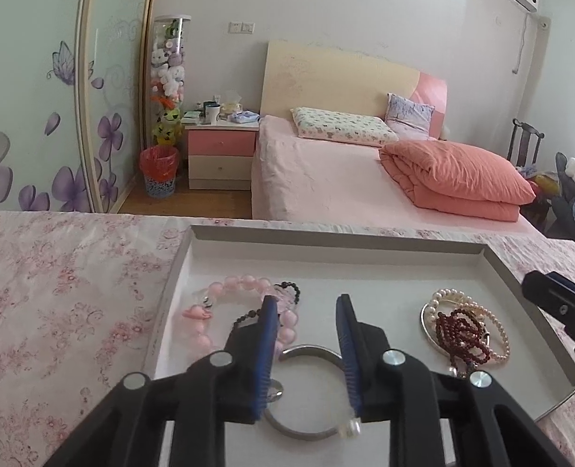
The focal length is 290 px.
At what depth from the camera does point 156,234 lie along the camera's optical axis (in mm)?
285

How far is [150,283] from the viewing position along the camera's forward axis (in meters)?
0.228

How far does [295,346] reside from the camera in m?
0.187

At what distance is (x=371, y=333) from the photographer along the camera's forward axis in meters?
0.087

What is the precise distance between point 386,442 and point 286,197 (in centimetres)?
95.2

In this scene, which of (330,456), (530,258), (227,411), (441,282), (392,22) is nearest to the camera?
(227,411)

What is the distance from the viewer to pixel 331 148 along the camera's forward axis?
5.111 feet

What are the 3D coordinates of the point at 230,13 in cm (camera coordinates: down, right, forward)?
(-151.3, -42.3, 154.5)

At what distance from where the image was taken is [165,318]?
17.4cm

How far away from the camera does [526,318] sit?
0.208 metres

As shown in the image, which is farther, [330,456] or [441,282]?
[441,282]

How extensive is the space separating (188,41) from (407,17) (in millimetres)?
1654

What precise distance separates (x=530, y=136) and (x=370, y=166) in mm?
1976

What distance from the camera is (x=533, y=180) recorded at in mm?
1655

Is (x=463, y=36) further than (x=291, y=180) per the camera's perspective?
Yes

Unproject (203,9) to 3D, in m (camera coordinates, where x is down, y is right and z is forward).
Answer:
(-1.541, -0.611, 1.496)

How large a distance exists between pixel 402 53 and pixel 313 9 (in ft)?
2.542

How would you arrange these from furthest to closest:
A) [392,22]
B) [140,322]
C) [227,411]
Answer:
[392,22] → [140,322] → [227,411]

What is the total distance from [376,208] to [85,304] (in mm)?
1015

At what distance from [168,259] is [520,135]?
288.2cm

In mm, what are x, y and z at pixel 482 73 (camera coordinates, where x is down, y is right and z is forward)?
(-1493, 1770, 1914)

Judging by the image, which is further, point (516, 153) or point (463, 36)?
point (516, 153)

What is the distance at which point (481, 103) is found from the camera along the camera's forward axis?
2.090 m
